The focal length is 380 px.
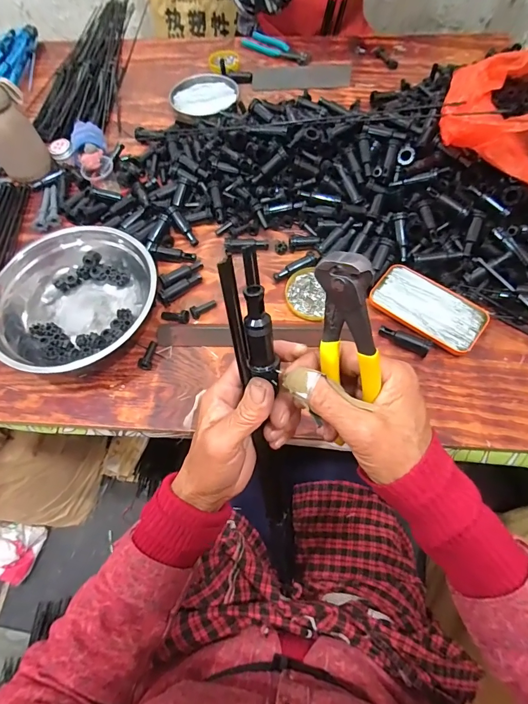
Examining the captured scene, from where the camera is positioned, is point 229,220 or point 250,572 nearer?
point 250,572

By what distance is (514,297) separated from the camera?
0.492 metres

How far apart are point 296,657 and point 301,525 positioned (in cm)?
18.9

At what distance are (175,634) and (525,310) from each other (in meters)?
0.580

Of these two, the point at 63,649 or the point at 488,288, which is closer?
the point at 63,649

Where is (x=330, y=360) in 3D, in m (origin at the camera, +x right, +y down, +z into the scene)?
(0.044, 0.006, 0.256)

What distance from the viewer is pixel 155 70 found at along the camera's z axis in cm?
83.2

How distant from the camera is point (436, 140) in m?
0.560

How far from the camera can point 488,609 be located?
252 mm

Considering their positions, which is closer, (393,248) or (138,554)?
(138,554)

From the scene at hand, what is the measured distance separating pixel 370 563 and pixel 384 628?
0.073m

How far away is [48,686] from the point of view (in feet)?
0.896

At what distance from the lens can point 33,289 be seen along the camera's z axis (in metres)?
0.542

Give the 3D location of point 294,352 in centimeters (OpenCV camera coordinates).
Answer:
(2.2, 0.0, 27.4)

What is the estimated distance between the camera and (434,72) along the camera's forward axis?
740 mm

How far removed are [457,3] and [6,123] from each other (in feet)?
5.606

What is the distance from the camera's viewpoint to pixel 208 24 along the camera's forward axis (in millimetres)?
1308

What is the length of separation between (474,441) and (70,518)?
3.602 ft

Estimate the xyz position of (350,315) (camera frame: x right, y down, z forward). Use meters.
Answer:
(0.050, -0.021, 0.220)

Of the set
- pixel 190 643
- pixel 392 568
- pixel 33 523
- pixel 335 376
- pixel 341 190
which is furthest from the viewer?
pixel 33 523

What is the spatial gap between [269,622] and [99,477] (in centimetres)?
85.4

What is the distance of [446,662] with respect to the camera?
426mm

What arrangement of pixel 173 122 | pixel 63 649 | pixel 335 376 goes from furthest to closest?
pixel 173 122 → pixel 63 649 → pixel 335 376
